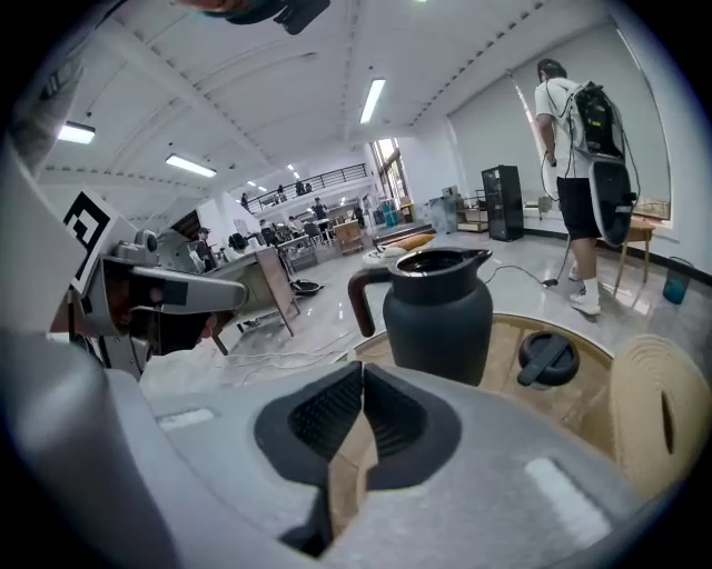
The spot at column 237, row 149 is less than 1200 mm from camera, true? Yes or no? No
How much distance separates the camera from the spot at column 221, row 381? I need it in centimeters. It's 95.9 cm away.
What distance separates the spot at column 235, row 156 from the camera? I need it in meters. 2.473 m.
